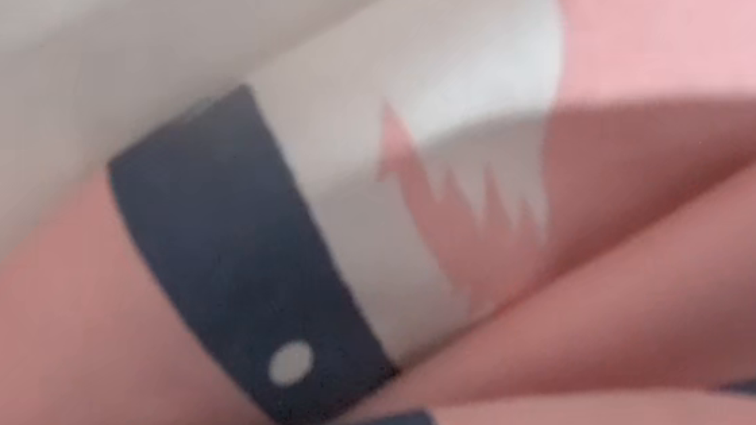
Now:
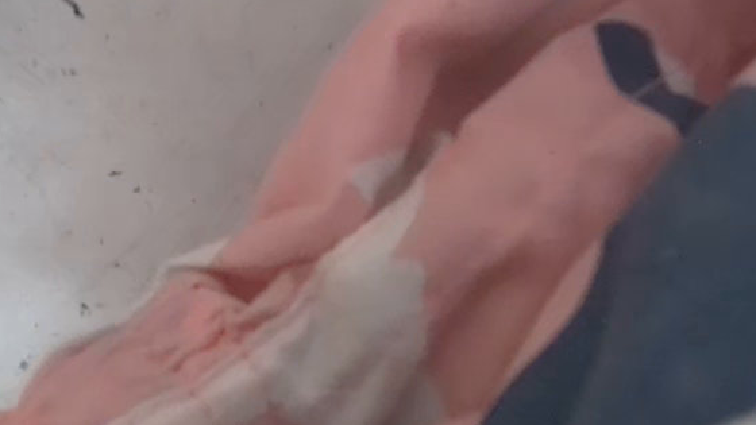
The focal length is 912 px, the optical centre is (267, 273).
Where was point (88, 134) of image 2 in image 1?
out of view
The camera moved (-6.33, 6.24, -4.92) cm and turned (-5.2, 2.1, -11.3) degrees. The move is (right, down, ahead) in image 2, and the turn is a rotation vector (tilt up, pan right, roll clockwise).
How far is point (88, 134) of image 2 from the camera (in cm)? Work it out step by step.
In image 1: out of view, so can't triangulate
Depth ≈ 14.3 cm
